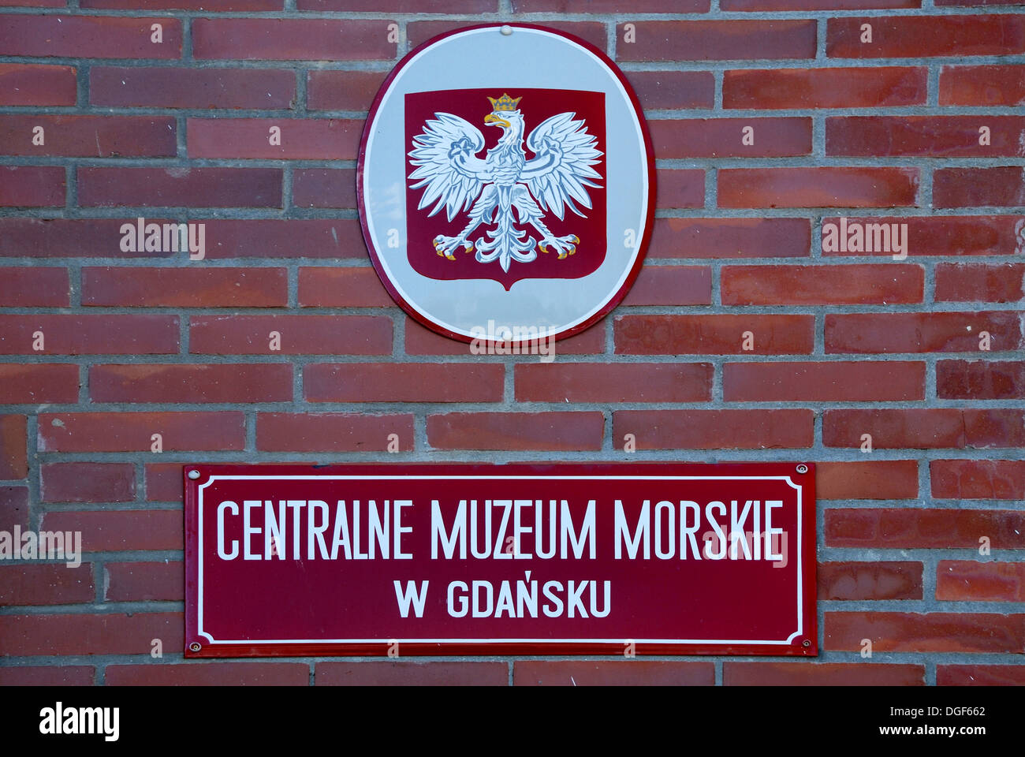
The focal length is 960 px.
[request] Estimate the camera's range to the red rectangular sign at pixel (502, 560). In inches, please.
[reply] About 46.3 inches
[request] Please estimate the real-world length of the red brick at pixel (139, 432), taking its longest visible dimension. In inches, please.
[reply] About 9.8 inches
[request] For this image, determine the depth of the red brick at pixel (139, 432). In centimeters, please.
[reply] About 117.4 centimeters
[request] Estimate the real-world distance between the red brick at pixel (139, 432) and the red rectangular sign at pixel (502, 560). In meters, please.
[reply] About 0.469 meters
